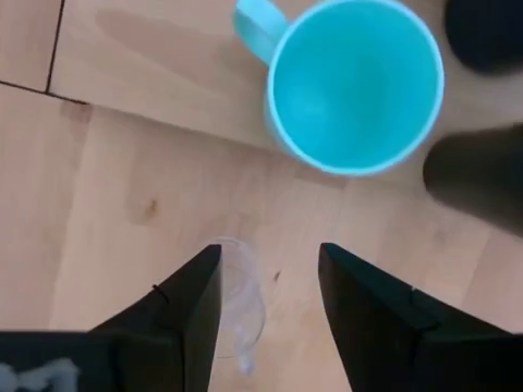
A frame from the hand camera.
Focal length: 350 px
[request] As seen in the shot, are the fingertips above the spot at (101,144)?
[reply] No.
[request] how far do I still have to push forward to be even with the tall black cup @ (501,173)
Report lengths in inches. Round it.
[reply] 3 in ahead.
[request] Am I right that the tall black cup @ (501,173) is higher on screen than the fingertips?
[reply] Yes.
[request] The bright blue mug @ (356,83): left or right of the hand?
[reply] Hmm, right.
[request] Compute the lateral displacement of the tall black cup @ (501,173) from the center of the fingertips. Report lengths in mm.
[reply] 125 mm right, roughly.
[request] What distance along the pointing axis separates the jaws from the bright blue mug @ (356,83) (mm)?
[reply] About 138 mm along the axis.
